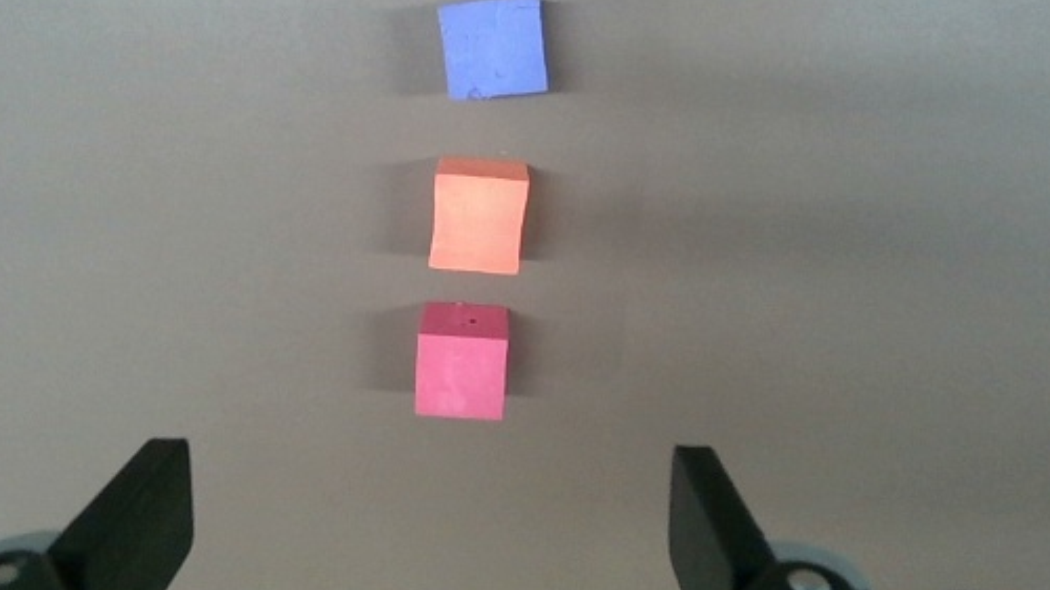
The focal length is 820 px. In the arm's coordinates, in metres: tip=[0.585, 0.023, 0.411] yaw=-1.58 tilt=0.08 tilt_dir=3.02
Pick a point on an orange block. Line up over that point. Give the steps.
Orange block: at (479, 192)
Spot straight below the gripper: (472, 187)
Offset right in the picture ≈ 0.005 m
Offset up in the picture ≈ -0.003 m
Picture right, in the arm's axes = (cos(yaw), sin(yaw)) = (cos(-1.58), sin(-1.58)) = (-0.009, -1.000)
Picture up, in the arm's axes = (-sin(yaw), cos(yaw)) = (1.000, -0.009)
Move = offset right × picture right + offset up × picture up = 0.005 × (-0.009, -1.000) + (-0.003) × (1.000, -0.009) = (-0.003, -0.005) m
Goal = tip + move = (0.585, 0.023) + (-0.003, -0.005) = (0.582, 0.018) m
Length of the move = √((-0.003)² + (-0.005)²) = 0.006 m
Lined up before moving (within 0.02 m)? 0.006 < 0.02, so yes
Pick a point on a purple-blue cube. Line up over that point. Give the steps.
Purple-blue cube: at (492, 38)
Spot straight below the gripper: (472, 187)
Offset right in the picture ≈ 0.015 m
Offset up in the picture ≈ 0.093 m
Picture right, in the arm's axes = (cos(yaw), sin(yaw)) = (cos(-1.58), sin(-1.58)) = (-0.009, -1.000)
Picture up, in the arm's axes = (-sin(yaw), cos(yaw)) = (1.000, -0.009)
Move = offset right × picture right + offset up × picture up = 0.015 × (-0.009, -1.000) + 0.093 × (1.000, -0.009) = (0.093, -0.016) m
Goal = tip + move = (0.585, 0.023) + (0.093, -0.016) = (0.678, 0.007) m
Length of the move = √(0.093² + (-0.016)²) = 0.094 m
Lined up before moving (within 0.02 m)? 0.094 ≥ 0.02, so no
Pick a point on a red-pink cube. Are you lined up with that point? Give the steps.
Red-pink cube: at (465, 339)
Spot straight below the gripper: (472, 187)
Offset right in the picture ≈ -0.007 m
Offset up in the picture ≈ -0.103 m
Picture right, in the arm's axes = (cos(yaw), sin(yaw)) = (cos(-1.58), sin(-1.58)) = (-0.009, -1.000)
Picture up, in the arm's axes = (-sin(yaw), cos(yaw)) = (1.000, -0.009)
Move = offset right × picture right + offset up × picture up = -0.007 × (-0.009, -1.000) + (-0.103) × (1.000, -0.009) = (-0.103, 0.008) m
Goal = tip + move = (0.585, 0.023) + (-0.103, 0.008) = (0.482, 0.031) m
Length of the move = √((-0.103)² + 0.008²) = 0.103 m
Lined up (within 0.02 m)? 0.103 ≥ 0.02, so no
